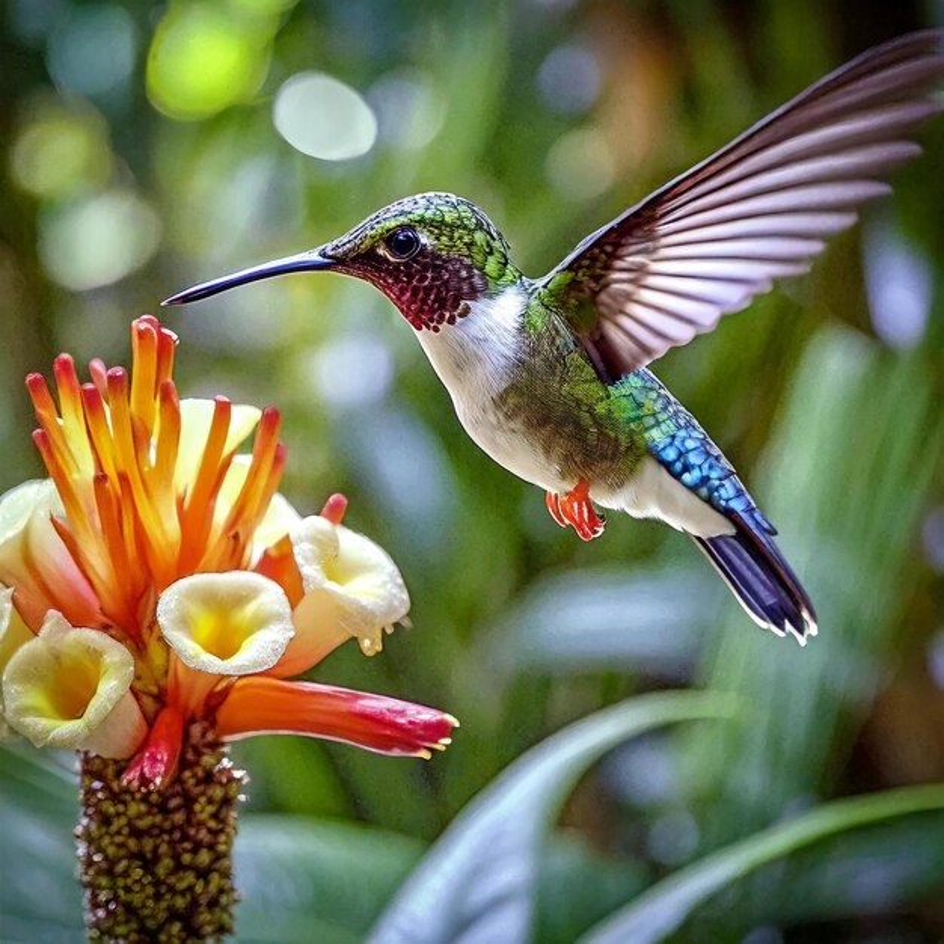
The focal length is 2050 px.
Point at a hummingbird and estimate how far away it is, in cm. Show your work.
Pixel: (641, 308)
Opposite edges: (460, 422), (937, 109)
Apparent size = √((937 - 460)² + (422 - 109)²) = 571 px
Actual size ≈ 7.1 cm
Distance = focal length × actual size / apparent size = 2050 × 7.1 / 571 = 25.5 cm
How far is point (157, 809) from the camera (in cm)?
27.1
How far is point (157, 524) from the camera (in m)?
0.270
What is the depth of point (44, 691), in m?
0.255
